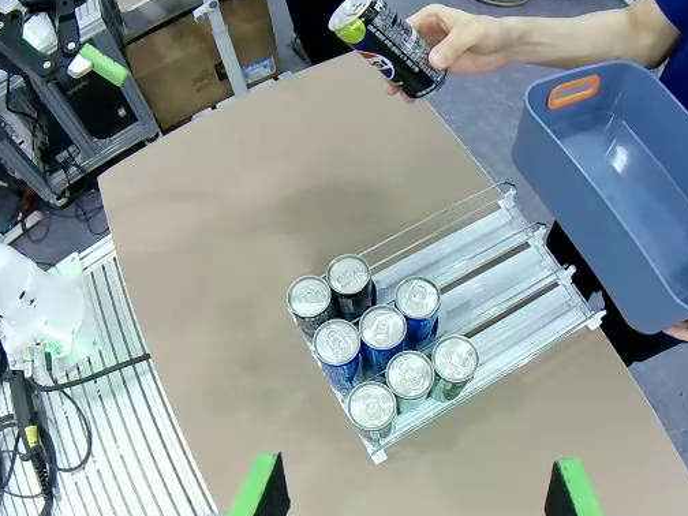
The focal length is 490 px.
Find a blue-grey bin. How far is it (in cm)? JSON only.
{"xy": [650, 202], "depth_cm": 51.3}
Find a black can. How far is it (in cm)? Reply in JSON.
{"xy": [362, 22], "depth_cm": 34.6}
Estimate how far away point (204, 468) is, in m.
0.61
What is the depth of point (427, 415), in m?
0.64
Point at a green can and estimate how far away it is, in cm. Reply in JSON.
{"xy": [456, 356], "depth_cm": 52.4}
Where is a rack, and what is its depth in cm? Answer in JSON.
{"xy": [511, 298], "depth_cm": 69.3}
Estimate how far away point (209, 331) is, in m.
0.67
